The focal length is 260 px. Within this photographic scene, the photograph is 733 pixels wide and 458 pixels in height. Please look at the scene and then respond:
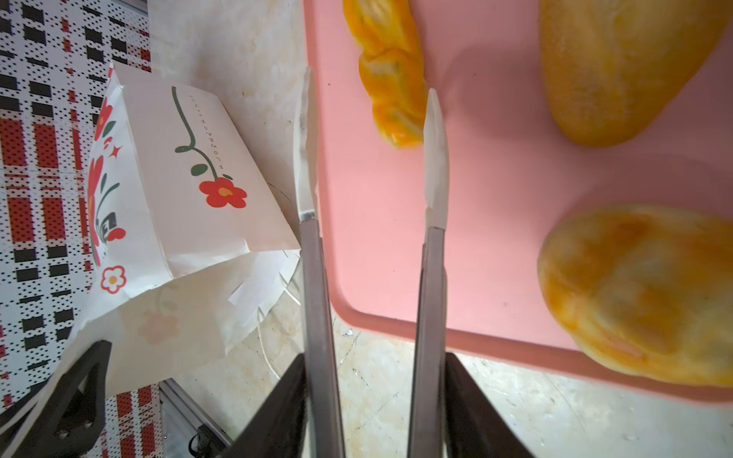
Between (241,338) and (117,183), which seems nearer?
(117,183)

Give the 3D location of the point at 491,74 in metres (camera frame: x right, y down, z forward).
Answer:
(0.078, -0.091, 0.167)

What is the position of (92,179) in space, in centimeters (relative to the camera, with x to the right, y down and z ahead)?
(-26.0, -3.9, 24.0)

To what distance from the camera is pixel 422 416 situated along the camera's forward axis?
7.0cm

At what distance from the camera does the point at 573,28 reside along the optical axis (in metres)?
0.113

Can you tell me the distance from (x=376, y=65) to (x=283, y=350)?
30.7 cm

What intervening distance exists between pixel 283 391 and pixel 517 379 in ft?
0.561

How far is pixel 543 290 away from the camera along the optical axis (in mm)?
137

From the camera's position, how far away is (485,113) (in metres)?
0.171

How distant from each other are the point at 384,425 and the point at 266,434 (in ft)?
0.747

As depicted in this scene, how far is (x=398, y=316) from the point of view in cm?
22.0

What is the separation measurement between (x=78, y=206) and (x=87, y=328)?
0.415 metres

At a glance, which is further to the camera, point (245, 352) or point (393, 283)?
point (245, 352)

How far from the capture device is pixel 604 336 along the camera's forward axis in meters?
0.113

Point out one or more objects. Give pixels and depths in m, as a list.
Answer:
- flower stem [185, 123]: 0.268 m

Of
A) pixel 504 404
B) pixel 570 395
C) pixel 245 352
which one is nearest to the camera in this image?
pixel 570 395

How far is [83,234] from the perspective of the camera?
1.575 feet

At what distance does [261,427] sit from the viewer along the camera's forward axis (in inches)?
2.37
